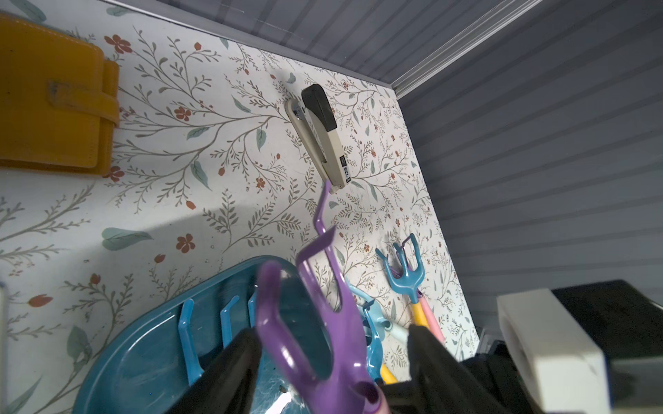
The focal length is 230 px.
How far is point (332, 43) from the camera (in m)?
0.455
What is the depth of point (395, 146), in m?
0.574
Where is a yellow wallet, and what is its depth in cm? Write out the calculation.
Location: (58, 84)
Endpoints: (59, 32), (59, 170)
Apparent span = 170 − 32 = 138 px
Real span ≈ 10.4 cm
Depth = focal length × real span ÷ apparent span = 230 × 10.4 ÷ 138 = 17.3 cm
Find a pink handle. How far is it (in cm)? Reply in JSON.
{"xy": [429, 318], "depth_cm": 43.7}
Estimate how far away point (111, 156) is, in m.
0.192
